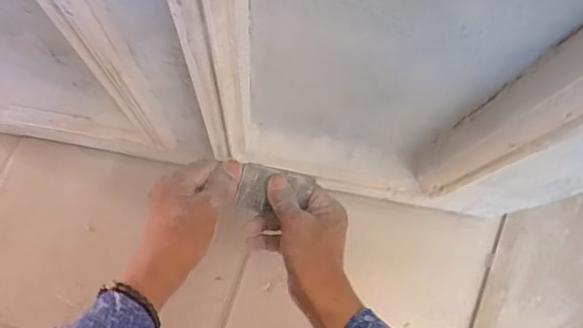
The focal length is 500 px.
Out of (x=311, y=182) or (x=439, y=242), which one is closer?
(x=311, y=182)

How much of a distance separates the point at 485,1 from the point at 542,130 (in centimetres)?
9.1

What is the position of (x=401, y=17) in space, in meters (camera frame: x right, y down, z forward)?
(0.056, -0.074, 0.250)

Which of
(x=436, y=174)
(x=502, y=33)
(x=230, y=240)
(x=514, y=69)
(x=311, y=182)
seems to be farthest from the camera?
(x=230, y=240)

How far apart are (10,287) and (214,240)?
0.24m

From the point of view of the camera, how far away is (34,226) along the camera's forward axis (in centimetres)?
58.0

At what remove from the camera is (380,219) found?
1.991 feet

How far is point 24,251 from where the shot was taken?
571 mm

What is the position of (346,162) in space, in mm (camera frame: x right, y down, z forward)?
(53, -1, 477)

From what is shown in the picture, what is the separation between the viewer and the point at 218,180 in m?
0.46

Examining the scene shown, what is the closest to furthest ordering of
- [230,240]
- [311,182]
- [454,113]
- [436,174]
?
[454,113] < [436,174] < [311,182] < [230,240]

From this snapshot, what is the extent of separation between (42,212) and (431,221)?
0.47m

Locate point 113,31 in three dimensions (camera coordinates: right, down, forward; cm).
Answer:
(-9.4, -7.0, 25.9)

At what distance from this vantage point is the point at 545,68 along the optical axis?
265 mm

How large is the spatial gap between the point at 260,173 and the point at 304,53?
0.657 feet

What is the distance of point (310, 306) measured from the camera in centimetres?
43.3

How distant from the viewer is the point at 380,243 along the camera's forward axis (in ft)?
1.98

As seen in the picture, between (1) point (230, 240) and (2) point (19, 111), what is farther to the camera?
(1) point (230, 240)

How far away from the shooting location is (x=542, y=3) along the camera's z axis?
22.1 centimetres

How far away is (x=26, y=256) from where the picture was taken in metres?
0.57

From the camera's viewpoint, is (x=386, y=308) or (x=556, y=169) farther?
(x=386, y=308)

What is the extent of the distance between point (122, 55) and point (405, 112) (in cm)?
20.4

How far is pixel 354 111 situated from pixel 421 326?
0.32 metres
